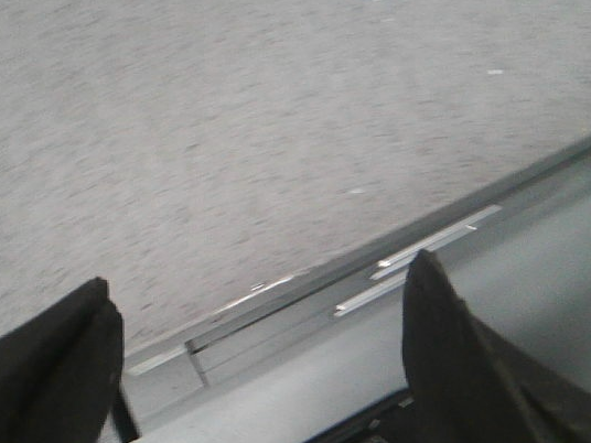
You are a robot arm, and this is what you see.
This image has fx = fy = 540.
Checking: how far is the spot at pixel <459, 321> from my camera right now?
About 94 mm
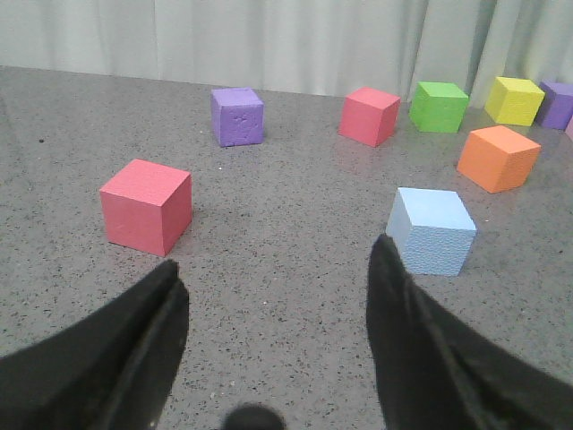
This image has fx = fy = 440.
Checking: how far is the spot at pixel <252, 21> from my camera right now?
About 722 mm
